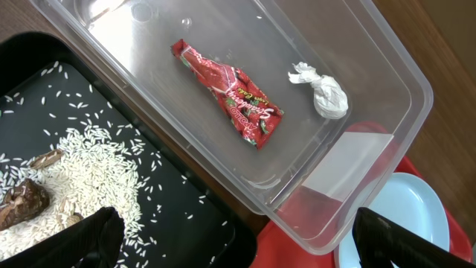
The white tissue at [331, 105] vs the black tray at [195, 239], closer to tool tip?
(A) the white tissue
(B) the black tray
(B)
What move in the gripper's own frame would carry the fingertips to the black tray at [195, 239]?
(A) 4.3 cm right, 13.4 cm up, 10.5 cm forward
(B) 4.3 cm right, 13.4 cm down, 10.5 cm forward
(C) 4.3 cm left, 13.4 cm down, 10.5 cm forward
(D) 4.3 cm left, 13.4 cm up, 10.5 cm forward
(C)
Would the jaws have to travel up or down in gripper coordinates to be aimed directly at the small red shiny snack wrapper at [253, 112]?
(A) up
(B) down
(B)
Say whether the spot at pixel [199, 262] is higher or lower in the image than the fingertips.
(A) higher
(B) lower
(B)
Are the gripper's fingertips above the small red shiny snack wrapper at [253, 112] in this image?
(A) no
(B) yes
(A)
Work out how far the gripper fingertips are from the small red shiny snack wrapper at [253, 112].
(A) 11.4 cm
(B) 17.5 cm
(B)
